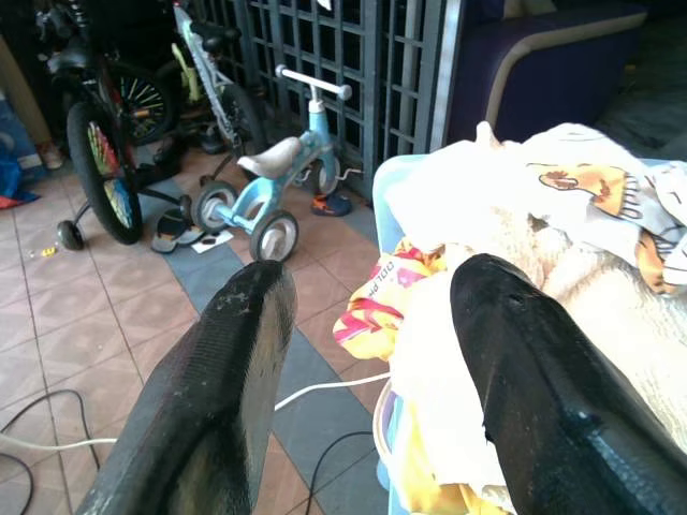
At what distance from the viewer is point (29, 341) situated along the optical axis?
1.136 meters

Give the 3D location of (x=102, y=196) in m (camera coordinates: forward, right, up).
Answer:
(1.198, -0.673, 0.157)

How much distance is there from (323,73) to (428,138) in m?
0.480

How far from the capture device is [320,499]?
2.745ft

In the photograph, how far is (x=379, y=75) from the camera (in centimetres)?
129.0

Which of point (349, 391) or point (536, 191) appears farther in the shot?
point (349, 391)

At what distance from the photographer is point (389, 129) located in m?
1.381

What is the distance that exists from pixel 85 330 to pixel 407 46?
1.154 metres

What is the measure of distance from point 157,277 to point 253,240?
1.079ft

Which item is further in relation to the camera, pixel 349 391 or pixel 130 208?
pixel 130 208

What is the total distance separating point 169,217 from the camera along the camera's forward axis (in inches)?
57.31

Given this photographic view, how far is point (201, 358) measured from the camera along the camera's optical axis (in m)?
0.063

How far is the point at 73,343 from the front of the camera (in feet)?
3.690

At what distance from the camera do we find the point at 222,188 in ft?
4.567

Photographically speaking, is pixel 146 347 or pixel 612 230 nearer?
pixel 612 230

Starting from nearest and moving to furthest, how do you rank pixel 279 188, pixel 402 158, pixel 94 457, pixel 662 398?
1. pixel 662 398
2. pixel 402 158
3. pixel 94 457
4. pixel 279 188

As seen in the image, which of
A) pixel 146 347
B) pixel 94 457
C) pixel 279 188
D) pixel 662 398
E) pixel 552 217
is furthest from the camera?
pixel 279 188

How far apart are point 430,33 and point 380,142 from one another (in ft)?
1.236

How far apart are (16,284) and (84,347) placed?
375 millimetres

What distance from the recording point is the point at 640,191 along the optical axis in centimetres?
28.7

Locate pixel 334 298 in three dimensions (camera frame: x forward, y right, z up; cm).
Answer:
(119.7, -4.0, -11.9)

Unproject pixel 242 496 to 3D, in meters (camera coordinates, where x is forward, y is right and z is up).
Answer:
(0.067, -0.016, -0.037)

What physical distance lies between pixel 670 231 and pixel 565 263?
68 millimetres
